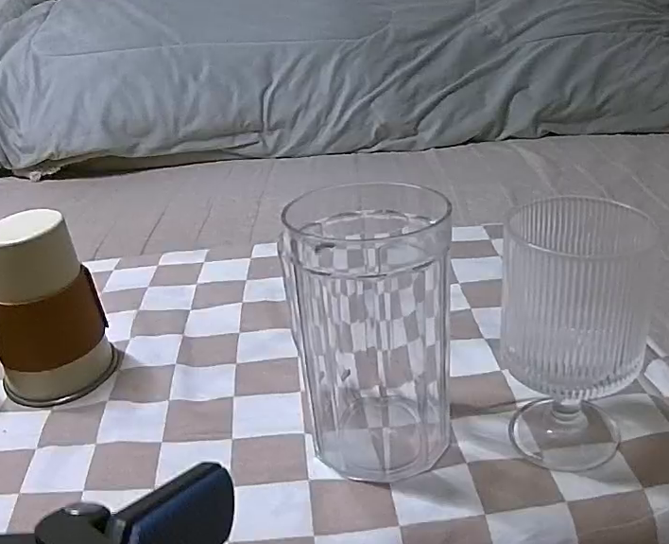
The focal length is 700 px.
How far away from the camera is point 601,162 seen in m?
0.992

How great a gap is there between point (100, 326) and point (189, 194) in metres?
0.567

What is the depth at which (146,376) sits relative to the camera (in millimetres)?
430

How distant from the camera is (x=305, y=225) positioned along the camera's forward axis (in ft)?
1.040

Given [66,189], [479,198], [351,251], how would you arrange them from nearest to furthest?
[351,251] < [479,198] < [66,189]

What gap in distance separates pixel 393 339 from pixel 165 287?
0.943 feet

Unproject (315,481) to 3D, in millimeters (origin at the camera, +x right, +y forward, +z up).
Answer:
(-11, 334, -101)

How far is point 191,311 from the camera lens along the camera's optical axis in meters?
0.501

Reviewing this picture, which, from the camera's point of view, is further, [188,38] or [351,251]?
[188,38]

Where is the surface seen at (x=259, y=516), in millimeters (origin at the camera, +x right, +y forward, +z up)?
(-38, 315, -113)

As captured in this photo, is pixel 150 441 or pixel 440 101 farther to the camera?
pixel 440 101

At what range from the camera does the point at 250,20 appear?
3.772 feet

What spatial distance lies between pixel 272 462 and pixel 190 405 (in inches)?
2.91

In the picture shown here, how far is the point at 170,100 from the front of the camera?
108.2 cm

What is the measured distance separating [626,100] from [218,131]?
2.245 feet

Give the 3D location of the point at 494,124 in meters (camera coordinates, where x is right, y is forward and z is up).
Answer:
(0.257, 1.118, 0.243)

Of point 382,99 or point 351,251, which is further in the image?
point 382,99

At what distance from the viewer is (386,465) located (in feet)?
1.074

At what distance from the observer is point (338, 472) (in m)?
0.340

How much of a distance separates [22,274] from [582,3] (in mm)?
1142

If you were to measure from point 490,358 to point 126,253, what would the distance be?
1.765 feet

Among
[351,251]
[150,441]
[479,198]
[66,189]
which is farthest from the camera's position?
[66,189]

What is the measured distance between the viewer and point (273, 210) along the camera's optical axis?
2.957ft
